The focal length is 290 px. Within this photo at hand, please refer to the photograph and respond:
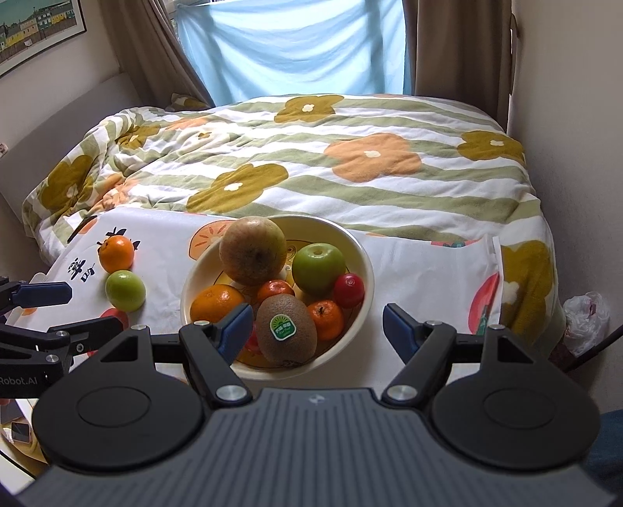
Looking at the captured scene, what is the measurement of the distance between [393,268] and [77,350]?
0.991 ft

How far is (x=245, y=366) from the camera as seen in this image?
244mm

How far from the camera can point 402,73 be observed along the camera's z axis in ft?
4.271

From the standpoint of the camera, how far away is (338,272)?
27.4cm

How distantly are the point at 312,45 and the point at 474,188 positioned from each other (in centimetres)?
118.0

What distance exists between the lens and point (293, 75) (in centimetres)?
143.7

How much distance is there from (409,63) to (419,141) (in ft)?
2.121

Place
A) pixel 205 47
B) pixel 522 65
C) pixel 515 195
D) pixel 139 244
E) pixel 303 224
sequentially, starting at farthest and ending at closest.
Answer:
pixel 205 47 > pixel 522 65 > pixel 515 195 > pixel 139 244 > pixel 303 224

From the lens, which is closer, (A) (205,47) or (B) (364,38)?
(B) (364,38)

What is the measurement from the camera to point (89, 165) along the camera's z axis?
36.12 inches

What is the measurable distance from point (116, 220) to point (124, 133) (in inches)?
38.51

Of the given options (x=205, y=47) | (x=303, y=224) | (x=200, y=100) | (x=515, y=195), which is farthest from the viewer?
(x=200, y=100)

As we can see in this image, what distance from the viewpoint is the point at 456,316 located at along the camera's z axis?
25.9 cm

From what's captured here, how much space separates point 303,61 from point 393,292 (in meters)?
1.486

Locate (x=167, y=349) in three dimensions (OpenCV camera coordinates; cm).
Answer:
(-4.7, 3.5, 7.9)

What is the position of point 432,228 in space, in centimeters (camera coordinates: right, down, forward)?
(24.7, -2.4, 57.9)

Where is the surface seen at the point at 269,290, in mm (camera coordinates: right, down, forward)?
(-44, 49, 274)

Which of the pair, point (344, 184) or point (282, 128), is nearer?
point (344, 184)

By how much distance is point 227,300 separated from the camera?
256mm

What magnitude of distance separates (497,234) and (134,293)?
66.5cm

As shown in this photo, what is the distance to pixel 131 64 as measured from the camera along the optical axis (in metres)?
1.339

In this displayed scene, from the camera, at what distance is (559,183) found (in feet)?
2.208

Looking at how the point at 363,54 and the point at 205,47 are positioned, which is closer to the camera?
the point at 363,54
